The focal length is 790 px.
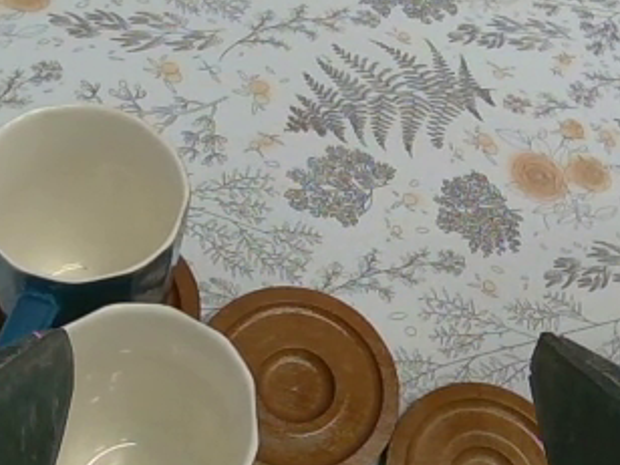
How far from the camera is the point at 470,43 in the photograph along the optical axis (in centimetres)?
58.3

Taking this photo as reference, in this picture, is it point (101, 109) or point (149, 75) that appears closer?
point (101, 109)

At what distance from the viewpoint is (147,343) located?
0.28m

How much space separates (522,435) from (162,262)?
223 millimetres

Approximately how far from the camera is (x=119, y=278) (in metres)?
0.29

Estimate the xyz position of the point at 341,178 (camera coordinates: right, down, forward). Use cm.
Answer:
(1.9, -3.3, 48.9)

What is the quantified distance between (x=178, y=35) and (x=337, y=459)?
0.29 meters

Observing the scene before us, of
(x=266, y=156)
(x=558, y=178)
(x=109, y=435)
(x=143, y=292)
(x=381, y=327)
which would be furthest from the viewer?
(x=558, y=178)

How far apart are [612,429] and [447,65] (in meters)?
0.48

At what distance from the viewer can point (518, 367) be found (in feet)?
1.46

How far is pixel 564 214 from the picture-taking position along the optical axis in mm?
514

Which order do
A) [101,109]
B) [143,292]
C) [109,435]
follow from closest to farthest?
[109,435]
[143,292]
[101,109]

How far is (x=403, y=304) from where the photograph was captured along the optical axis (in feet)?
1.48

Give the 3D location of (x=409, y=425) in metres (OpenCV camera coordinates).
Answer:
(0.051, 0.099, 0.400)

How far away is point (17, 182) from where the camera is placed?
0.31 meters

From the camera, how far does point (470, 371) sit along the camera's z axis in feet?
1.44

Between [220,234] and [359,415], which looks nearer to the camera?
[359,415]

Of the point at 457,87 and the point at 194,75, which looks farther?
the point at 457,87

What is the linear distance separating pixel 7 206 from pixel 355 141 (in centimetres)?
25.1

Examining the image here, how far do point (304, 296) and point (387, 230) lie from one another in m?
0.08

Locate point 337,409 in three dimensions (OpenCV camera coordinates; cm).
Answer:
(1.4, 9.0, 39.8)

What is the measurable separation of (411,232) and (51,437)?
0.36m

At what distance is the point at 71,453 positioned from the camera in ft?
0.86
